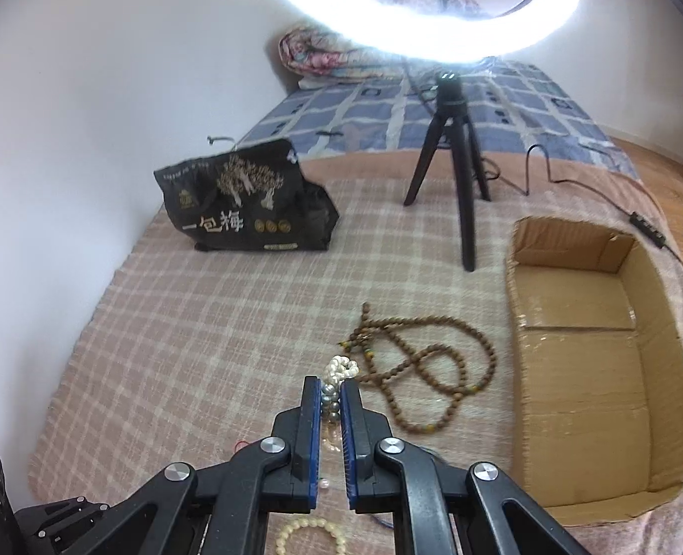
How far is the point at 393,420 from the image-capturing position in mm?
232

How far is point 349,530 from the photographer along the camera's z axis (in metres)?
0.18

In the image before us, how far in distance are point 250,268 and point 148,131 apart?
44.7cm

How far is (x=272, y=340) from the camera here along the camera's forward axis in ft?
1.02

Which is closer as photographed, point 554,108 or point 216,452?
point 216,452

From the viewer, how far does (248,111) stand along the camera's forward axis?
0.83 meters

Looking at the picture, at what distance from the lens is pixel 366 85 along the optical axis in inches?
34.24

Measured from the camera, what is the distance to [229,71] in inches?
28.15

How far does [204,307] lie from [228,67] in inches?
30.02

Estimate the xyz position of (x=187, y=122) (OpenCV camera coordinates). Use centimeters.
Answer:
(-36.8, -39.1, 61.7)

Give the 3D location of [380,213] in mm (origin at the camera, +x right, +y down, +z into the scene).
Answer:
(52, -86, 402)

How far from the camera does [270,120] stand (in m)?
0.86

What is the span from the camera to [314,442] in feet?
0.26

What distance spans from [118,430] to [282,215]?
34.1cm

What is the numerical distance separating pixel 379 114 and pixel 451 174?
0.35 meters

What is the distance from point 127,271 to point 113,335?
0.15 metres

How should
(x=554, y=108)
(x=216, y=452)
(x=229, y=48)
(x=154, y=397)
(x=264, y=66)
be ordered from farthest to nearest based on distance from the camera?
(x=264, y=66)
(x=229, y=48)
(x=554, y=108)
(x=154, y=397)
(x=216, y=452)

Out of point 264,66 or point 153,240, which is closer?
point 153,240

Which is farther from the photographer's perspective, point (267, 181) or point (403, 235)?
point (403, 235)

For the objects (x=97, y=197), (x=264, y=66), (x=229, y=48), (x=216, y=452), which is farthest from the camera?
(x=264, y=66)

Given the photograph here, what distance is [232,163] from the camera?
1.041 feet

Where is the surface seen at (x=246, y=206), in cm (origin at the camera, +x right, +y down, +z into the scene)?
(-11.9, -9.1, 36.7)

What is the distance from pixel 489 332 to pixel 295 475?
0.24 metres
